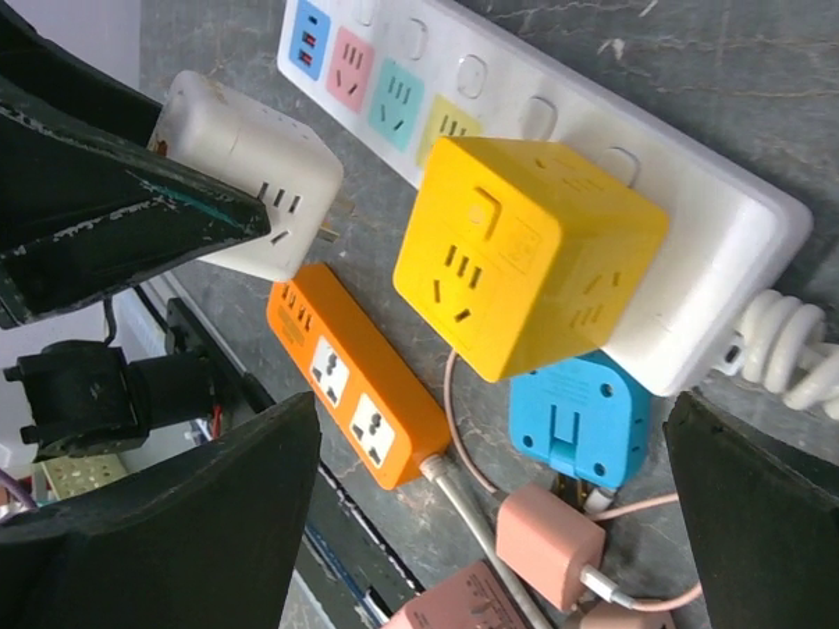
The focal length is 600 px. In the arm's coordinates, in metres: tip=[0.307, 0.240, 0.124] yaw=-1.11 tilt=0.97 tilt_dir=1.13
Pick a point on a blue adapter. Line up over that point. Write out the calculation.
Blue adapter: pixel (578, 400)
Spot straight below the gripper: (657, 350)
Offset right in the picture: about -0.044 m
Offset up in the picture: about -0.031 m
Picture right, in the arm's axes = (cos(yaw), sin(yaw)) = (cos(-1.11), sin(-1.11)) = (0.445, -0.896)
Picture up, in the arm's axes = (-sin(yaw), cos(yaw)) = (0.896, 0.445)
Move = offset right * picture right + offset up * picture up = -0.044 * (0.445, -0.896) + (-0.031) * (0.896, 0.445) = (-0.047, 0.026) m
New position = tip + move = (0.307, 0.240) + (-0.047, 0.026) = (0.260, 0.266) m
Length of the move = sqrt((-0.047)^2 + 0.026^2) = 0.054 m
Lined up already (within 0.02 m)? 0.054 >= 0.02, so no
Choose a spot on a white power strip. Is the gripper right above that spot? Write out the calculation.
White power strip: pixel (409, 68)
Spot straight below the gripper: (657, 350)
Offset right in the picture: about -0.130 m
Offset up in the picture: about 0.115 m
Picture right, in the arm's axes = (cos(yaw), sin(yaw)) = (cos(-1.11), sin(-1.11)) = (0.445, -0.896)
Picture up, in the arm's axes = (-sin(yaw), cos(yaw)) = (0.896, 0.445)
Move = offset right * picture right + offset up * picture up = -0.130 * (0.445, -0.896) + 0.115 * (0.896, 0.445) = (0.045, 0.168) m
New position = tip + move = (0.307, 0.240) + (0.045, 0.168) = (0.352, 0.408) m
Length of the move = sqrt(0.045^2 + 0.168^2) = 0.174 m
Lined up (within 0.02 m)? 0.174 >= 0.02, so no
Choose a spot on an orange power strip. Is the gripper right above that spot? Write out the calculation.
Orange power strip: pixel (373, 395)
Spot straight below the gripper: (657, 350)
Offset right in the picture: about -0.172 m
Offset up in the picture: about -0.051 m
Picture right, in the arm's axes = (cos(yaw), sin(yaw)) = (cos(-1.11), sin(-1.11)) = (0.445, -0.896)
Picture up, in the arm's axes = (-sin(yaw), cos(yaw)) = (0.896, 0.445)
Move = offset right * picture right + offset up * picture up = -0.172 * (0.445, -0.896) + (-0.051) * (0.896, 0.445) = (-0.122, 0.131) m
New position = tip + move = (0.307, 0.240) + (-0.122, 0.131) = (0.185, 0.371) m
Length of the move = sqrt((-0.122)^2 + 0.131^2) = 0.179 m
Lined up (within 0.02 m)? 0.179 >= 0.02, so no
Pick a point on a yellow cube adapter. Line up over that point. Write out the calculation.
Yellow cube adapter: pixel (533, 237)
Spot straight below the gripper: (657, 350)
Offset right in the picture: about -0.009 m
Offset up in the picture: about 0.040 m
Picture right, in the arm's axes = (cos(yaw), sin(yaw)) = (cos(-1.11), sin(-1.11)) = (0.445, -0.896)
Picture up, in the arm's axes = (-sin(yaw), cos(yaw)) = (0.896, 0.445)
Move = offset right * picture right + offset up * picture up = -0.009 * (0.445, -0.896) + 0.040 * (0.896, 0.445) = (0.032, 0.026) m
New position = tip + move = (0.307, 0.240) + (0.032, 0.026) = (0.339, 0.266) m
Length of the move = sqrt(0.032^2 + 0.026^2) = 0.041 m
Lined up already (within 0.02 m)? 0.041 >= 0.02, so no
